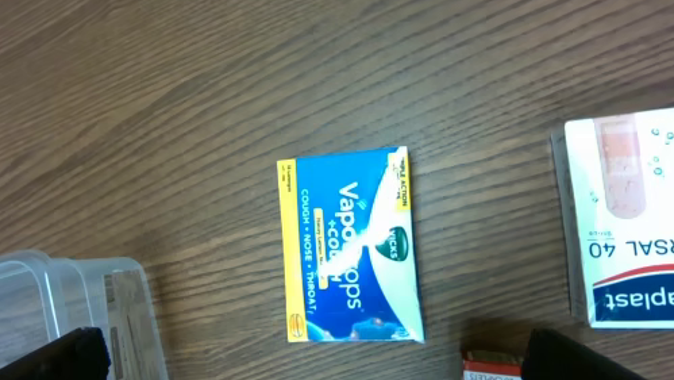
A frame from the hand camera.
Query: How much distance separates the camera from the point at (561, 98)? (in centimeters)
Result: Estimated at 27.2 centimeters.
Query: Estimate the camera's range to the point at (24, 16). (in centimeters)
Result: Its depth is about 36.0 centimeters.
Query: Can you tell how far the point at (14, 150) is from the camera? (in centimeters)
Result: Its depth is about 35.3 centimeters.
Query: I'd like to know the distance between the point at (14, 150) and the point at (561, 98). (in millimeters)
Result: They're about 417 millimeters apart.
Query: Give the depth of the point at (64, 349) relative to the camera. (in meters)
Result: Its depth is about 0.078 meters.
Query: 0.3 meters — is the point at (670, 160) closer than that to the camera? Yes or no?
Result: Yes
